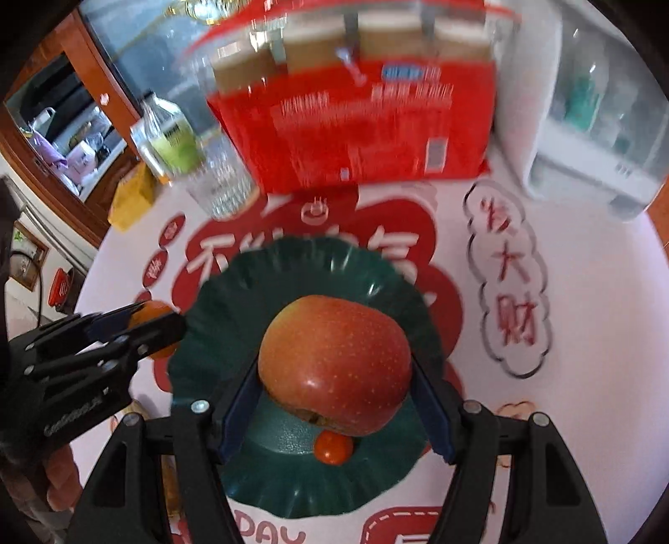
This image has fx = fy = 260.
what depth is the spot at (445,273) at 9 inches.
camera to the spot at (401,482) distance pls 6 inches.
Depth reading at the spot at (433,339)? 7 inches.
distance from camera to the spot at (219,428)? 3 inches.
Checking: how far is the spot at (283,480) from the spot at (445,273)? 9 inches.
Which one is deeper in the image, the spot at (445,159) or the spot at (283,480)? The spot at (445,159).
